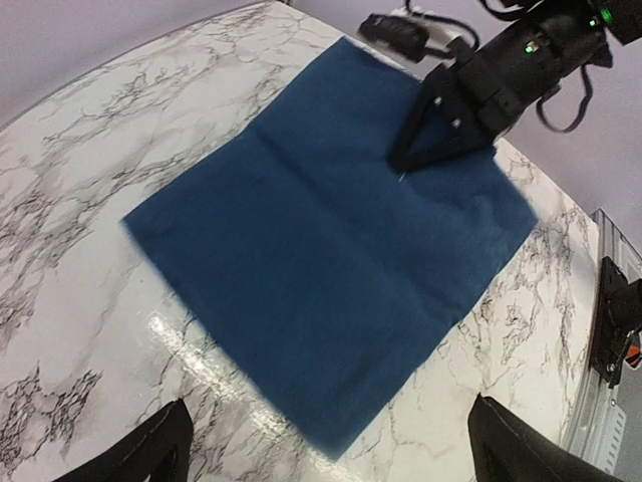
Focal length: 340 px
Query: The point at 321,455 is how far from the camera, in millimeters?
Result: 210
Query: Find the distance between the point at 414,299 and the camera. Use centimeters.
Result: 26.5
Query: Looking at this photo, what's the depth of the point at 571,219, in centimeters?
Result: 41.8
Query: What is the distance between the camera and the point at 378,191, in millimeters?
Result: 259
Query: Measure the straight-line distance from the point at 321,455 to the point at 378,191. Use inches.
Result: 8.0
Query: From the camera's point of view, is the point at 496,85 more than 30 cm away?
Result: no
